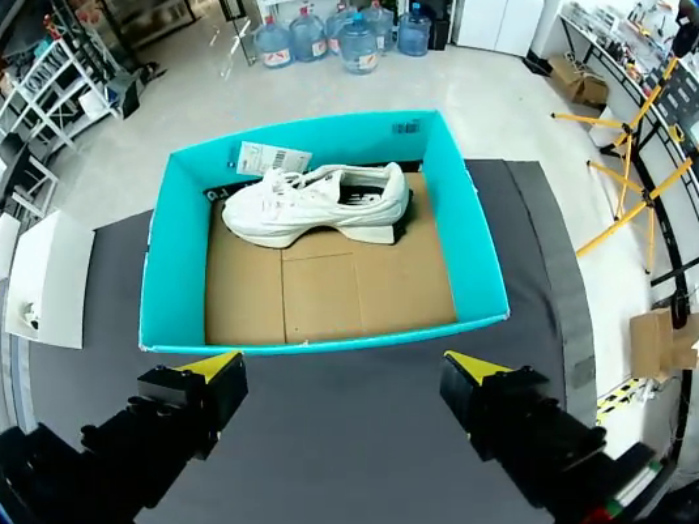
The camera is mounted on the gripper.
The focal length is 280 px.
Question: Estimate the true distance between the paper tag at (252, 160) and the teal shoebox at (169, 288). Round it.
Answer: Roughly 23 cm in a straight line.

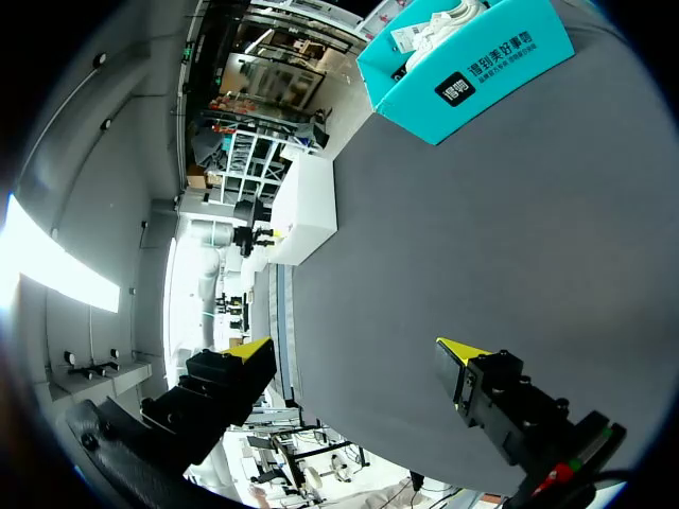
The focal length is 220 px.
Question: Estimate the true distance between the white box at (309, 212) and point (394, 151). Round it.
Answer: Roughly 31 cm in a straight line.

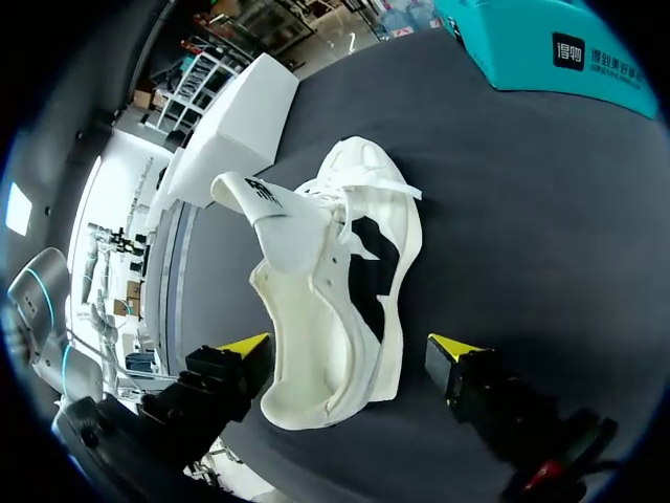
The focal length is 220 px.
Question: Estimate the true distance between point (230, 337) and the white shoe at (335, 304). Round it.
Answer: Roughly 35 cm in a straight line.

